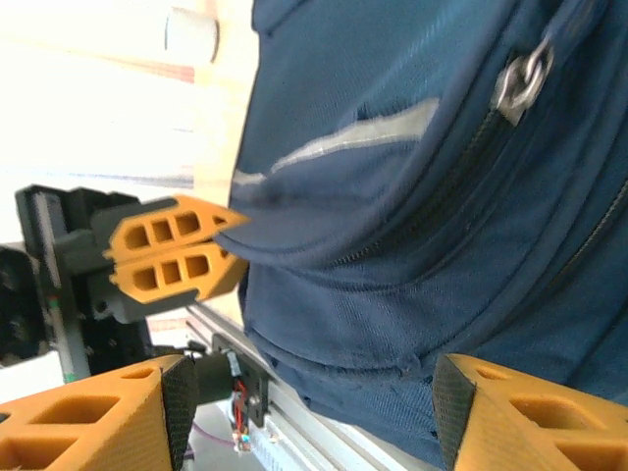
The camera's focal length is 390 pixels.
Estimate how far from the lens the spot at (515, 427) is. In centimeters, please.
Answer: Estimated at 6.1 centimeters.
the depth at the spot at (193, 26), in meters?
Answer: The spot at (193, 26) sits about 0.591 meters away.
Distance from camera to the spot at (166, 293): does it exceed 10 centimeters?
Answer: Yes
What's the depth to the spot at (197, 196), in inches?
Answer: The spot at (197, 196) sits about 28.8 inches away.
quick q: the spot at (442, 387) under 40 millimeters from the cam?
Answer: No
